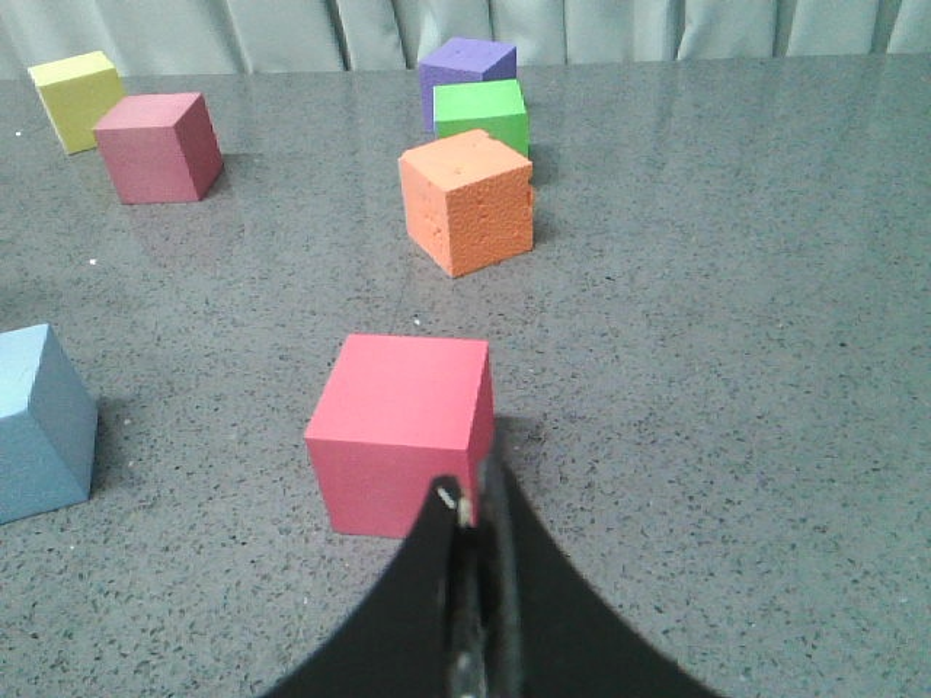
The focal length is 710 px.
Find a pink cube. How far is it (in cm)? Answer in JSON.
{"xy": [156, 141], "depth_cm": 50.8}
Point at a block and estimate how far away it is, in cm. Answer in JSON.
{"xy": [402, 418], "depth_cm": 27.0}
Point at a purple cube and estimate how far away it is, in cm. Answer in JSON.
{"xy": [463, 58], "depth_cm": 56.6}
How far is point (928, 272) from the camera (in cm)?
41.2
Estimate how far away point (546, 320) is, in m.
0.402
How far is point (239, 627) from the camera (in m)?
0.274
